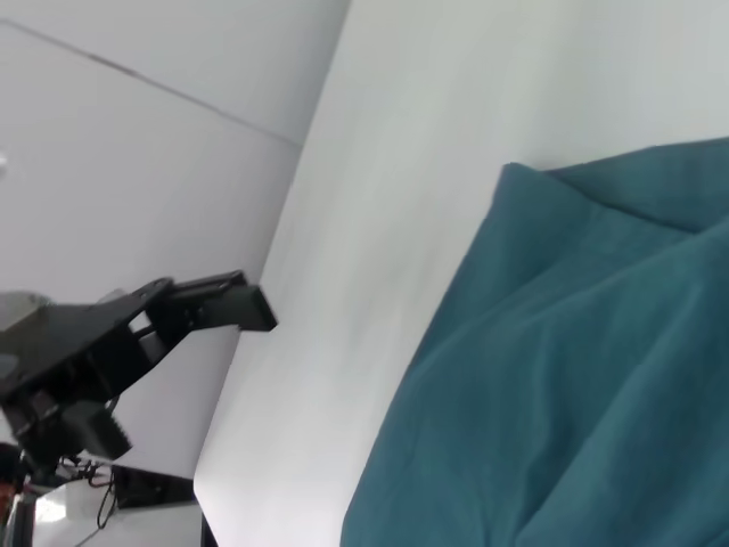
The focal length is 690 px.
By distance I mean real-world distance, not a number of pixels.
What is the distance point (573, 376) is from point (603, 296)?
34mm

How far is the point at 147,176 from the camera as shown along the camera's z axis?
0.759 meters

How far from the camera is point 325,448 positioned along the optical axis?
473mm

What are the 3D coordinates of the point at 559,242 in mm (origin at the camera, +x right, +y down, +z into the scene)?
(84, -15, 308)

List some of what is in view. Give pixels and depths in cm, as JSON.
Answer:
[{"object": "shirt", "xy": [570, 376], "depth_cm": 28.3}]

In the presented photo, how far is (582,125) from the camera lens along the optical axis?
0.333 metres

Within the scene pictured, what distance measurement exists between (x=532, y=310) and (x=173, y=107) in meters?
0.566

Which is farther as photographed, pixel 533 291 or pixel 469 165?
pixel 469 165

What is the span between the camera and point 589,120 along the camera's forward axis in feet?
1.079

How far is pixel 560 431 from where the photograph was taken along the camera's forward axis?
279 millimetres

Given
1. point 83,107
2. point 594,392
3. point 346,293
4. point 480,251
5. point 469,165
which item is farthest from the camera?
point 83,107

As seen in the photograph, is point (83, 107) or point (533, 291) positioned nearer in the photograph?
point (533, 291)

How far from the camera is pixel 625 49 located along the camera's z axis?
321 mm

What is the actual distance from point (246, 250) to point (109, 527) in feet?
3.487

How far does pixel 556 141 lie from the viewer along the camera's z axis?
347 millimetres

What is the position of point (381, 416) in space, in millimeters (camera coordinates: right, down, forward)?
(6, 85, 419)

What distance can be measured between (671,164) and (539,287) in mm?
78

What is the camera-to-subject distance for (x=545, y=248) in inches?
12.43
